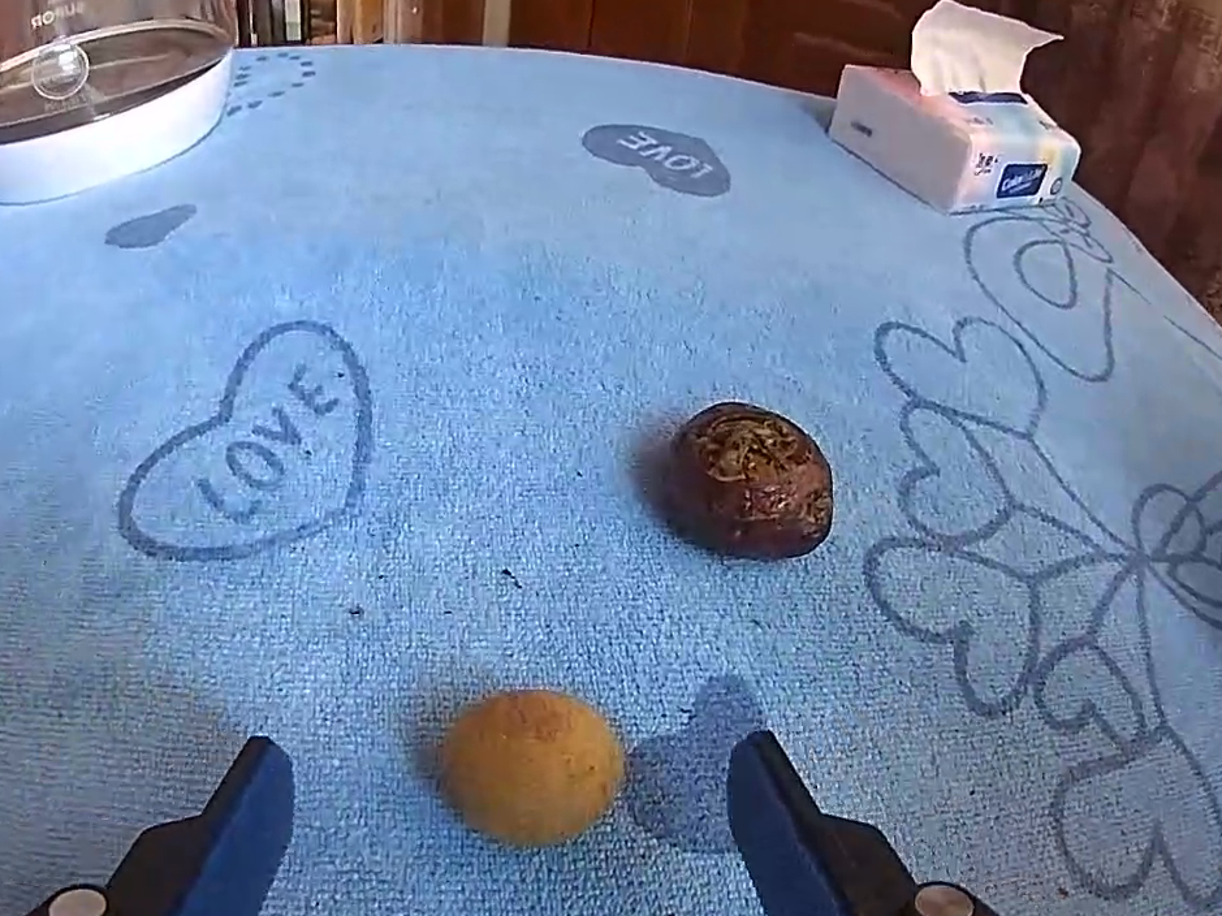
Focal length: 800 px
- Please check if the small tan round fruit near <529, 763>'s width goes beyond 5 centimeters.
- No
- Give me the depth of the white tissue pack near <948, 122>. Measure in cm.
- 30.5 centimeters
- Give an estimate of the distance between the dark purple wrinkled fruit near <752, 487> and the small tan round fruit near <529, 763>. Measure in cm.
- 8.1 centimeters
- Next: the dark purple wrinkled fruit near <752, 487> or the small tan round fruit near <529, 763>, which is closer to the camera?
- The small tan round fruit
